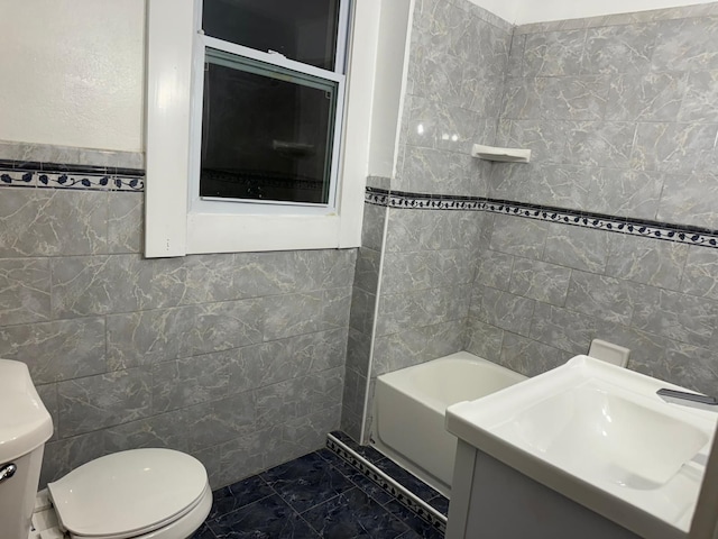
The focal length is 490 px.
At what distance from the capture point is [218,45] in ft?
5.67

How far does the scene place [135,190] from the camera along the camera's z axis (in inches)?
62.6

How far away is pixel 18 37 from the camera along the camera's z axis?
1327 millimetres

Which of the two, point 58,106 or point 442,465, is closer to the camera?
point 58,106

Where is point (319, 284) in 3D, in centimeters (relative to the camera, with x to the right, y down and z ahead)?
(-18, 7, 221)

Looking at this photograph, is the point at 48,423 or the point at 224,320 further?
the point at 224,320

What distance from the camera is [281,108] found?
1.99 metres

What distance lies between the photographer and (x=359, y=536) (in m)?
1.90

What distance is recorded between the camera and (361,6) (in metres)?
2.07

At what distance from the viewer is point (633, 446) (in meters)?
1.31

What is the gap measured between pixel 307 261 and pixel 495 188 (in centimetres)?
117

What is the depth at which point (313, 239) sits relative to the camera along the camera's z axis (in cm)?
212

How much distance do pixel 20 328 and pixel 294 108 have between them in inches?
49.7

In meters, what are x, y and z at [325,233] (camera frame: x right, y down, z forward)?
(-0.15, -0.16, 2.16)

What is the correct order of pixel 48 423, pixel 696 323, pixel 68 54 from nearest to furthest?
pixel 48 423, pixel 68 54, pixel 696 323

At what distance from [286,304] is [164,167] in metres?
0.76

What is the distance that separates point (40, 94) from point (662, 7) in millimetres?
2339

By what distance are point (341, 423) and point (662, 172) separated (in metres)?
1.87

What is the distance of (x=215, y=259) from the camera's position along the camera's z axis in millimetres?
1843

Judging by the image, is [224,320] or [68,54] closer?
[68,54]

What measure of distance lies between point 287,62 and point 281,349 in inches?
46.9

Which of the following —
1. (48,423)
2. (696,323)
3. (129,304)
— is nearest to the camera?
(48,423)

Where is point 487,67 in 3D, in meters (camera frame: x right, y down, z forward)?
(0.65, -1.01, 2.46)
